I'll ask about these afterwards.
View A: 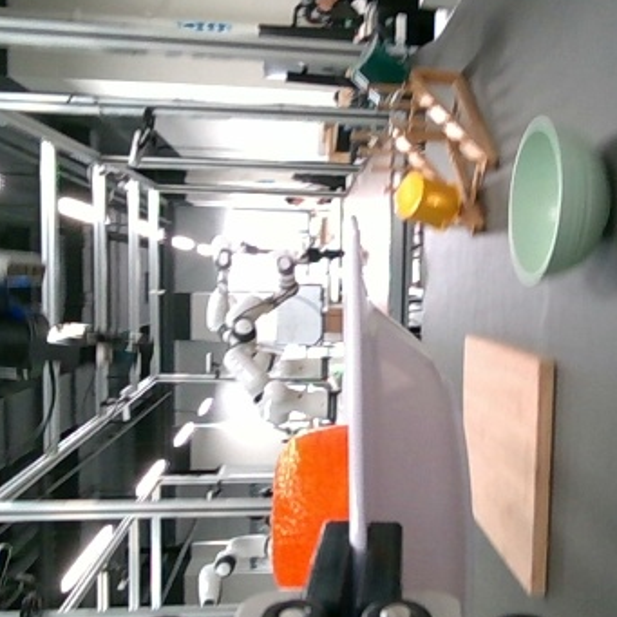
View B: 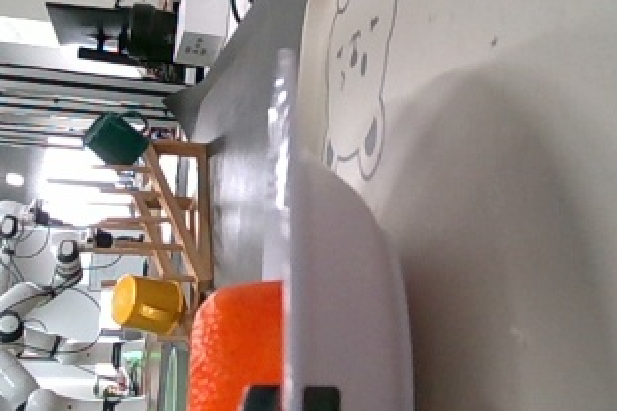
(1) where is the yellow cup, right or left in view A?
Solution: right
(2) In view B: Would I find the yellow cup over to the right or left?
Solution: left
